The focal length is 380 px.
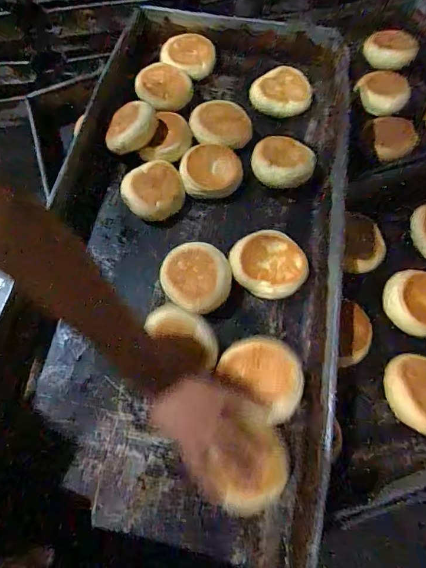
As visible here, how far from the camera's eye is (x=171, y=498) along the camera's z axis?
0.418 m

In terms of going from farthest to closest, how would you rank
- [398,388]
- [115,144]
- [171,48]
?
[171,48] → [115,144] → [398,388]

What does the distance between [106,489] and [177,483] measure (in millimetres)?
78

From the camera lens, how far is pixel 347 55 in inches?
30.10

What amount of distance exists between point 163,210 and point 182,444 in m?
0.299

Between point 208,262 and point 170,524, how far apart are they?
29.1 centimetres

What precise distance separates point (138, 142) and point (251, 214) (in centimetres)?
20.3

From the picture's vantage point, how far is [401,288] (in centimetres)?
55.6

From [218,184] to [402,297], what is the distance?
302 millimetres

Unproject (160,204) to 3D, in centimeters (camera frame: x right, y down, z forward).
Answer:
(-7.5, -11.3, 51.9)

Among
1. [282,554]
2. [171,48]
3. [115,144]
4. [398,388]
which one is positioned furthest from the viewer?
[171,48]

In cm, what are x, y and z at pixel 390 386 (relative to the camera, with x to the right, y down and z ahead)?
(22.3, 12.9, 51.5)

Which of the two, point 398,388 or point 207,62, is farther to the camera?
point 207,62

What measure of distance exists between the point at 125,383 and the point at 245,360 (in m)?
0.149

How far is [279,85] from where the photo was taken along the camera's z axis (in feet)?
1.999

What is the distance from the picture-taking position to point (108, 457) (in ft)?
1.406

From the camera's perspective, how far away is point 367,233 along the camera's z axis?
0.578 meters

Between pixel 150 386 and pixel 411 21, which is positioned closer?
pixel 150 386

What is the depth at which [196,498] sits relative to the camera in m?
0.420

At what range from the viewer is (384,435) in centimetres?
53.6

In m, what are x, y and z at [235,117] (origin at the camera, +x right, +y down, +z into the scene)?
(0.033, -0.257, 0.570)

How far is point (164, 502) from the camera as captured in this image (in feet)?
1.369

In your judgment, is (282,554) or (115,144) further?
(115,144)
